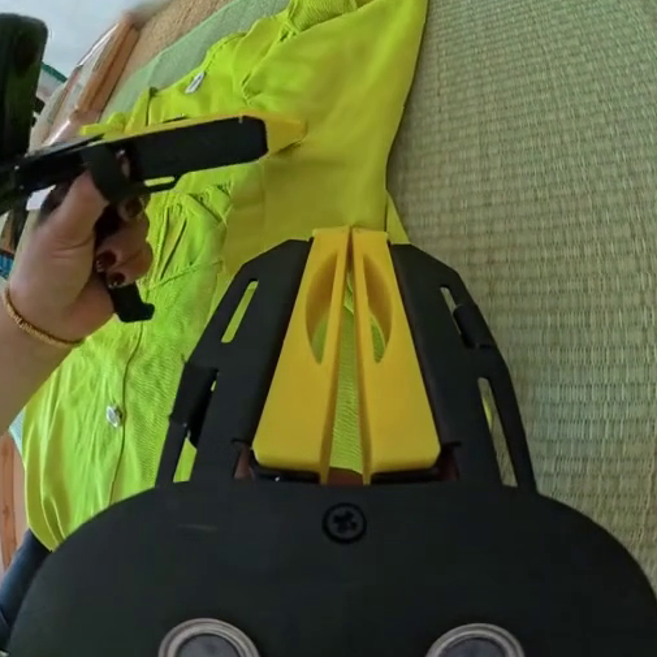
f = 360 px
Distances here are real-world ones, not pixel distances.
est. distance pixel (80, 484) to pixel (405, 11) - 56 cm
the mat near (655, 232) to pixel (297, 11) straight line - 32 cm
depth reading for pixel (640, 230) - 12 cm
